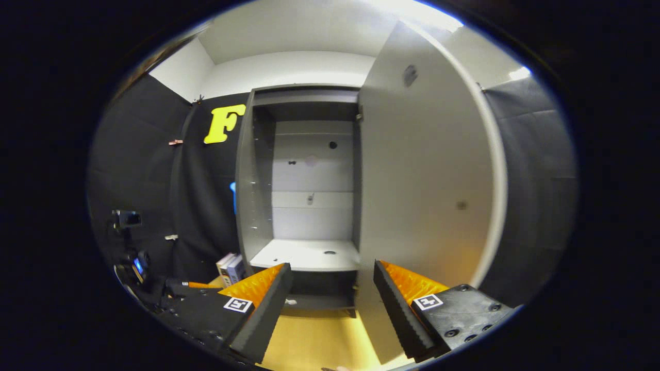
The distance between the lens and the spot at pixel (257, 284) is 3.8 inches.
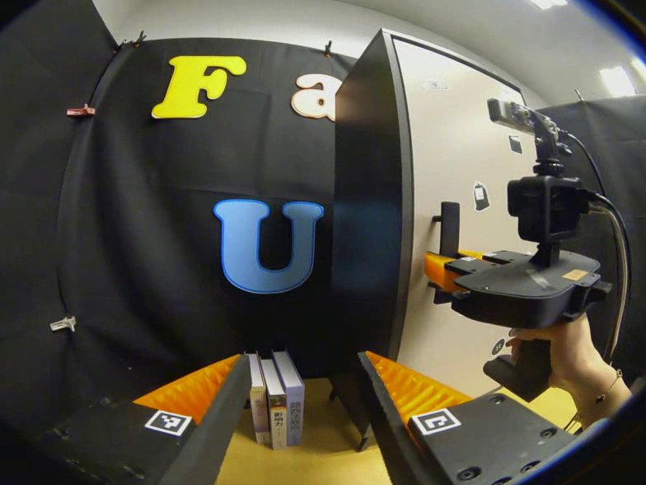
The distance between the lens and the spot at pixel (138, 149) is 23.6 inches.
